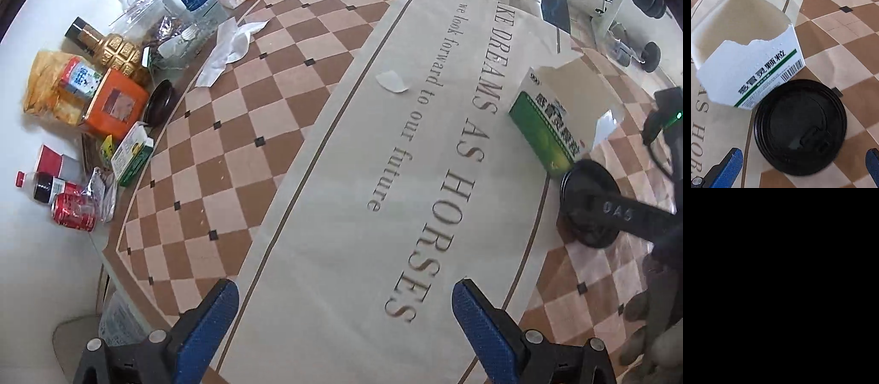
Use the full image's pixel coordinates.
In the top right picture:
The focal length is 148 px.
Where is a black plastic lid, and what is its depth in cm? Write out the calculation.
Pixel: (800, 127)
Edge pixels: (765, 159), (836, 95)
Span in pixels = sqrt((836 - 765)**2 + (159 - 95)**2) = 96 px
True span ~ 9.9 cm
Depth = focal length * true span / span in pixels = 148 * 9.9 / 96 = 15.3 cm
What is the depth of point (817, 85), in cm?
14.8
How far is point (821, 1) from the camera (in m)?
0.160
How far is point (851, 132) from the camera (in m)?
0.143
